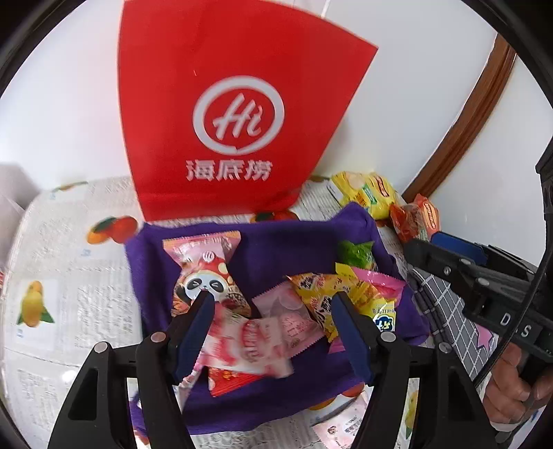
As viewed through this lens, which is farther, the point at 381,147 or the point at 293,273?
the point at 381,147

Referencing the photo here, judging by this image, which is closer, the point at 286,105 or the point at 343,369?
the point at 286,105

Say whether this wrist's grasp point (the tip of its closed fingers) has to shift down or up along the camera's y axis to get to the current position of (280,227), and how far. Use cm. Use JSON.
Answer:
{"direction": "up", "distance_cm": 5.0}

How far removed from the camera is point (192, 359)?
7.6 cm

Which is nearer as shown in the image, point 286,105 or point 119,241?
point 286,105

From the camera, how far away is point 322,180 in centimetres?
42.5

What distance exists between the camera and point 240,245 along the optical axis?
0.251 m

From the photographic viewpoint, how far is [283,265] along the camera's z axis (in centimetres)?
26.6

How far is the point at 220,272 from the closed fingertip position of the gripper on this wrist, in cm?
7.2

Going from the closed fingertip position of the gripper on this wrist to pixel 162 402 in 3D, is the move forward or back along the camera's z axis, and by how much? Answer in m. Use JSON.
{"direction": "back", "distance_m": 0.089}

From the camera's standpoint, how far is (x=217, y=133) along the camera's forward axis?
17.8cm

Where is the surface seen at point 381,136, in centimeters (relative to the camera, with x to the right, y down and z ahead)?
(23.5, -22.3, 38.0)

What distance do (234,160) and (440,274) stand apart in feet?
0.695

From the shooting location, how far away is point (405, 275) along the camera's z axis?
0.326 meters

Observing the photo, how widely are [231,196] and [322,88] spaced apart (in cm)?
16.7

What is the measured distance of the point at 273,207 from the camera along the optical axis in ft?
1.023

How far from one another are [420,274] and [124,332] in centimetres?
43.4

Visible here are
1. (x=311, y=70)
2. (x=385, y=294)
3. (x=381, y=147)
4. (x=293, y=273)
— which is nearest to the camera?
(x=311, y=70)

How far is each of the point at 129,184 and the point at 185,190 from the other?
0.481ft

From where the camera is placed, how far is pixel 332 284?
0.207m

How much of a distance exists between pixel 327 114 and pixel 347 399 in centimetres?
31.6

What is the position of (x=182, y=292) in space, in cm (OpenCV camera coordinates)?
(-8.4, 4.9, 18.1)

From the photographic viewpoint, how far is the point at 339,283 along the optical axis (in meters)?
0.204

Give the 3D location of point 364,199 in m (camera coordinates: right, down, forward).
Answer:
(0.159, -0.069, 0.342)

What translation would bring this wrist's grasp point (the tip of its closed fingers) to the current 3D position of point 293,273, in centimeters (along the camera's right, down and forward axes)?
(2.6, 0.8, 13.3)

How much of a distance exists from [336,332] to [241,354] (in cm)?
9.9

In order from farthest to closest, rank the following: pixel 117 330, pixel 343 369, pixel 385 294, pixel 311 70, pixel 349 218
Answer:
pixel 349 218 > pixel 385 294 > pixel 343 369 > pixel 117 330 > pixel 311 70
